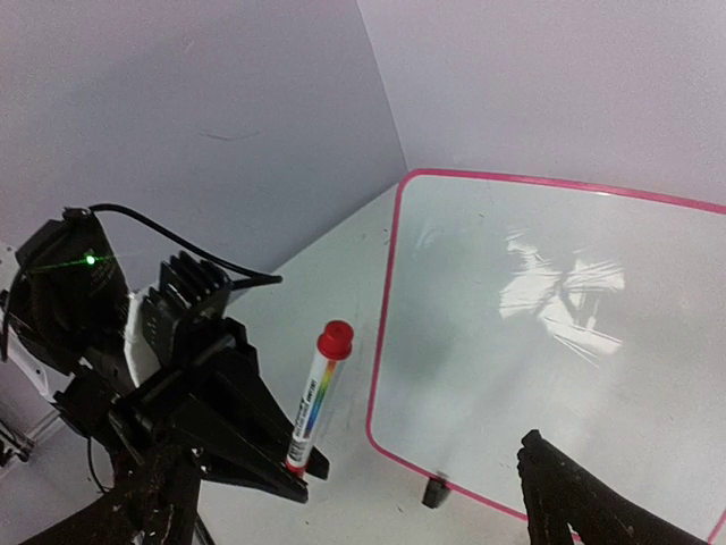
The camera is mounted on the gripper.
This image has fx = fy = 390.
> The marker @ (336, 340) stays where it is. Does the whiteboard @ (556, 307) need to be moved left or right to reach it?
left
> Relative to where the marker @ (336, 340) is, is the whiteboard @ (556, 307) farther from the lens or closer to it?
farther
